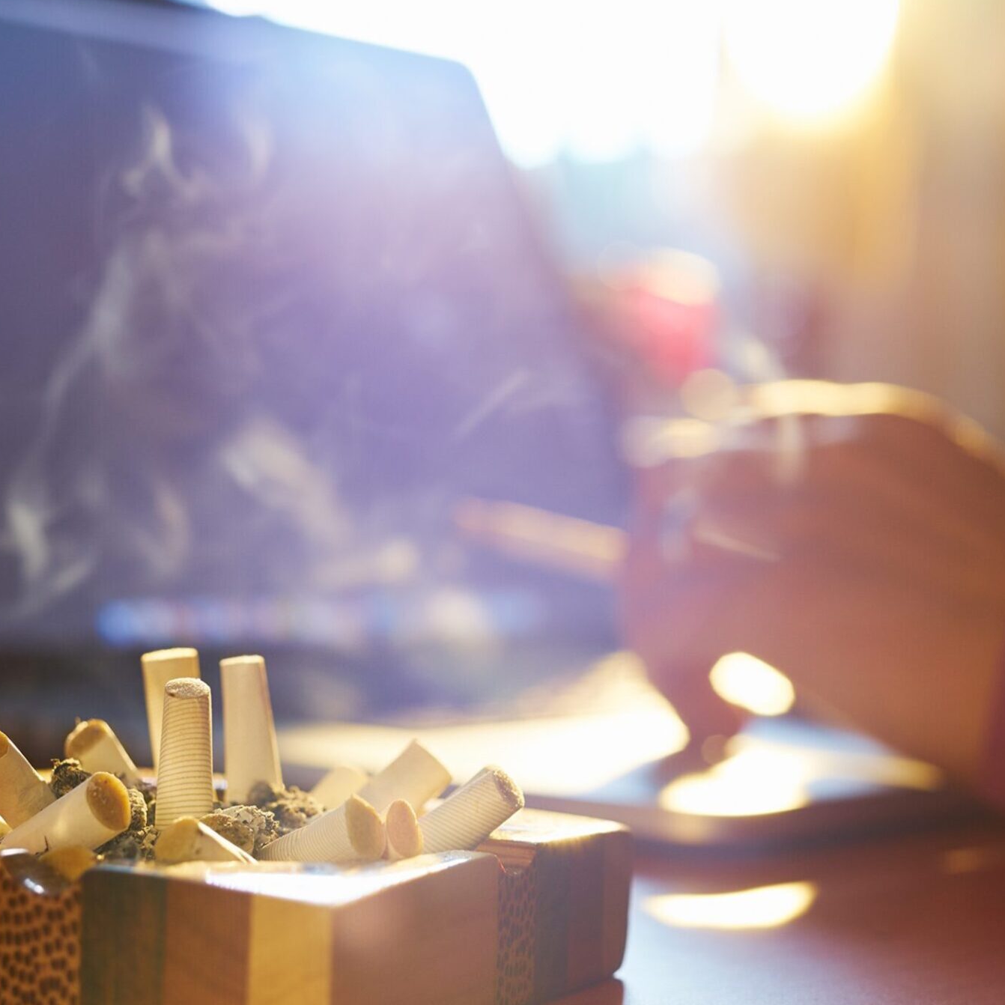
Operator: So is the cigarette butt @ (x=185, y=753) further from the camera than 8.6in, would you say?
A. No B. Yes
Robot: B.
Operator: So is point (x=156, y=873) further from the camera than 20in, would you say?
A. Yes B. No
Robot: B.
Operator: So is point (x=9, y=909) further from the camera than 6.1in, would you say?
A. Yes B. No
Robot: A.
Operator: So is point (x=357, y=852) further from the camera than 20in, would you say?
A. Yes B. No
Robot: B.
